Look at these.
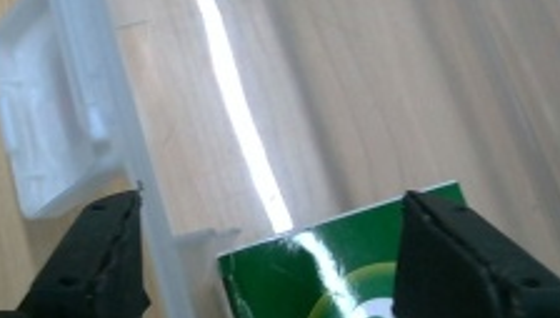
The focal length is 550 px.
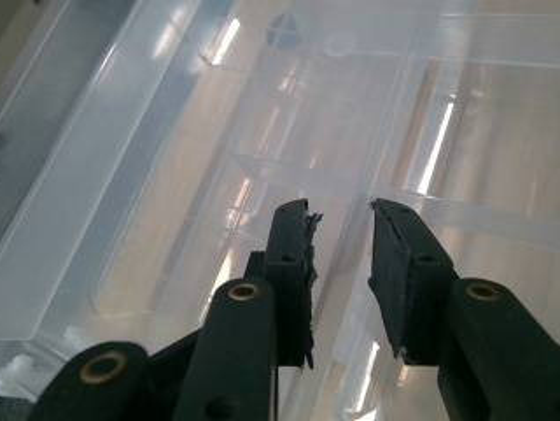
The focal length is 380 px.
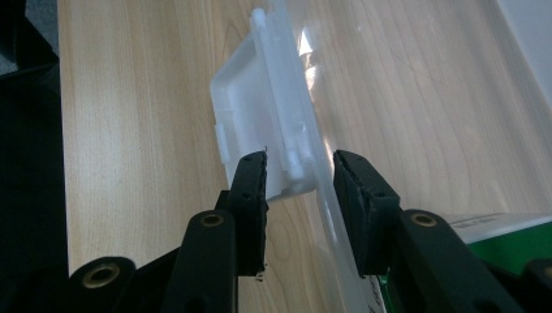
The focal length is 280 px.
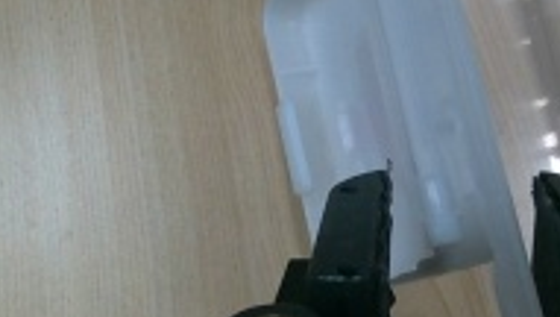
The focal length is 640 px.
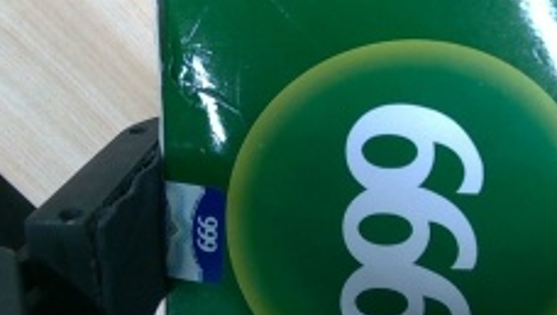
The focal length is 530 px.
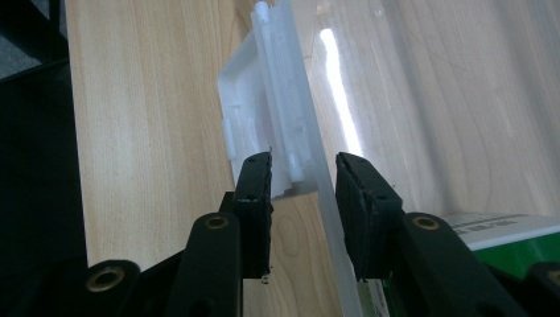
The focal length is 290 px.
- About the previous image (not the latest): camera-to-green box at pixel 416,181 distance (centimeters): 7.6
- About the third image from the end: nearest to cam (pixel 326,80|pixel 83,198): pixel 326,80
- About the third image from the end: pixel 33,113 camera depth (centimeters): 21.3
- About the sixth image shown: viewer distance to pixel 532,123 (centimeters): 18.0
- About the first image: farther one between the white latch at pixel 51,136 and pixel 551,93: pixel 551,93
